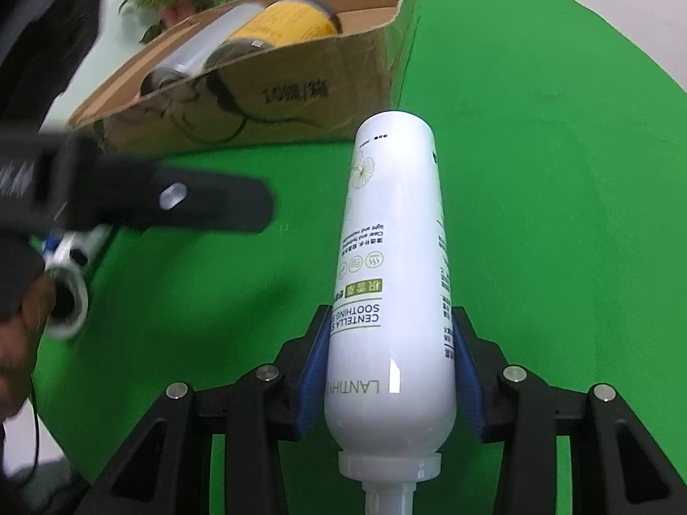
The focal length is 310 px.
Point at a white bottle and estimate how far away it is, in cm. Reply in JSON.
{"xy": [391, 354], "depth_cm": 8.3}
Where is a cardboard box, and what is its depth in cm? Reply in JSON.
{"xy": [318, 89], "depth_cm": 17.6}
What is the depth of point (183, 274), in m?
0.163
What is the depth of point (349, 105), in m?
0.184
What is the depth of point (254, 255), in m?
0.167
